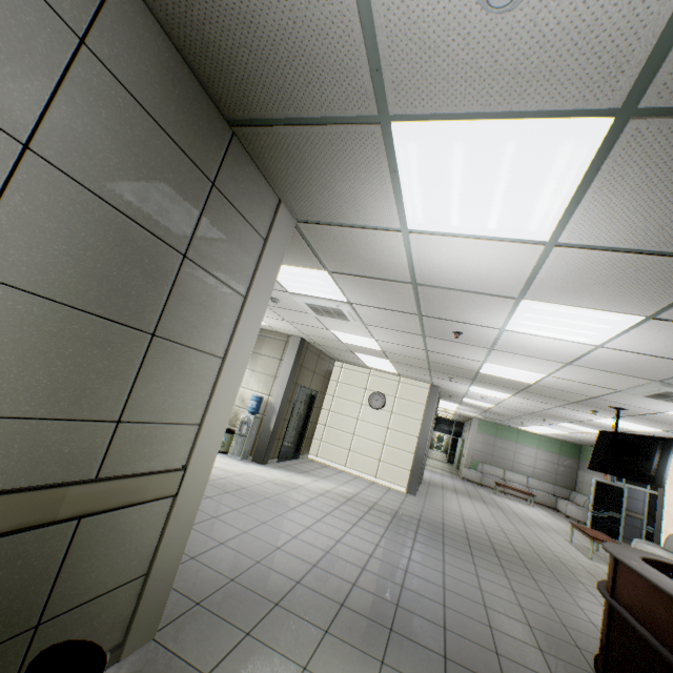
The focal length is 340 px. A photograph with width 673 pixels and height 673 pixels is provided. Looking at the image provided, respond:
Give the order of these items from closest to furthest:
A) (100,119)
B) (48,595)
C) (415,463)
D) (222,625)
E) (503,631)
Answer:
(100,119)
(48,595)
(222,625)
(503,631)
(415,463)

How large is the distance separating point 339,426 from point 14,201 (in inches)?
412

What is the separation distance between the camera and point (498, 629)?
3766 millimetres

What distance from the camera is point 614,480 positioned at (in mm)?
13008

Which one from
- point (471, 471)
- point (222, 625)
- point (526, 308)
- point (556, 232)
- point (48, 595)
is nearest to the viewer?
point (48, 595)

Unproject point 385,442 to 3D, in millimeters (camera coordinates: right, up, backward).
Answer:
(1520, -3285, -10461)

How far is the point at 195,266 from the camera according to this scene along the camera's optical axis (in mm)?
2049

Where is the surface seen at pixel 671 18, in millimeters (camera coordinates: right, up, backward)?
(1056, 1003, -1061)

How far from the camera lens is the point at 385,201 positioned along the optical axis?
2.33 metres

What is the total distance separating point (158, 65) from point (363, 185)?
4.07 ft

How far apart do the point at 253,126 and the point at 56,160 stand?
1.08 m

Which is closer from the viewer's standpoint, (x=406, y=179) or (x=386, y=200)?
(x=406, y=179)

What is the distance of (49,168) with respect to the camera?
50.8 inches

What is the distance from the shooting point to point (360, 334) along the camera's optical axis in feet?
21.7

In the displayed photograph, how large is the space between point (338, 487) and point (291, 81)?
26.7ft

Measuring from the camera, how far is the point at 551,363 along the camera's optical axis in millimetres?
4875

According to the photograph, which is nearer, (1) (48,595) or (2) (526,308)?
(1) (48,595)

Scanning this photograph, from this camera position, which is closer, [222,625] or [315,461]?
[222,625]

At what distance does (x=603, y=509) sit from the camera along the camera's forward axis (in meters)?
12.2

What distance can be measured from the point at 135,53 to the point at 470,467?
65.6 feet

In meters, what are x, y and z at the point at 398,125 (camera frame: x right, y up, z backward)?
(0.31, 1.07, -1.71)

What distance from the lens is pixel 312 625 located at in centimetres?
294

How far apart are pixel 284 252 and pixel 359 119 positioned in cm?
134
